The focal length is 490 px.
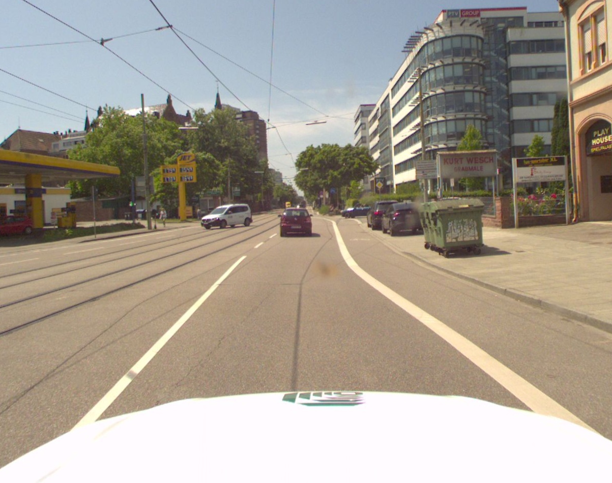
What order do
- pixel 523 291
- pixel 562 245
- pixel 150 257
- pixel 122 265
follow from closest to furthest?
pixel 523 291 < pixel 562 245 < pixel 122 265 < pixel 150 257

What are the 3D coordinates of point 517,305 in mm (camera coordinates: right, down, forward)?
(3091, 914, 7230)

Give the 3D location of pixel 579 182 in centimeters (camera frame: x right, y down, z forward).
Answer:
(1127, -243, 1990)

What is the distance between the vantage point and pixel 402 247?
17079 mm

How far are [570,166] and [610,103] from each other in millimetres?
3799

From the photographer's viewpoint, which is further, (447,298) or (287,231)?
(287,231)

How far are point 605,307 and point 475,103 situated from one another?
172 ft

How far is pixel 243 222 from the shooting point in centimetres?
3941

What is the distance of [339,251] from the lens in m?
16.6

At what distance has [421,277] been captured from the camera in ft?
33.1

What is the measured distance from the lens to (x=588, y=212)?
1989cm

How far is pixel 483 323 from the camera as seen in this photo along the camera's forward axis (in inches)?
247

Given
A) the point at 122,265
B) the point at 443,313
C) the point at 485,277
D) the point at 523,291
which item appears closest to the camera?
the point at 443,313

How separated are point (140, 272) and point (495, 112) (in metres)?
57.4

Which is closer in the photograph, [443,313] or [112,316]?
[443,313]

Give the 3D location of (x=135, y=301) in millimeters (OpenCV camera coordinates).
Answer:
(-2841, 974, 8407)

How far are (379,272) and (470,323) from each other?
4.81 m

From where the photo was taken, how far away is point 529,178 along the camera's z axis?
2010 cm

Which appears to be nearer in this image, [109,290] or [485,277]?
[485,277]

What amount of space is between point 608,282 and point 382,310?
3872 mm

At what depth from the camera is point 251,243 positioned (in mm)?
21280

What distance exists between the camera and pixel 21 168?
34715mm

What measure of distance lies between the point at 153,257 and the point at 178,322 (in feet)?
34.7
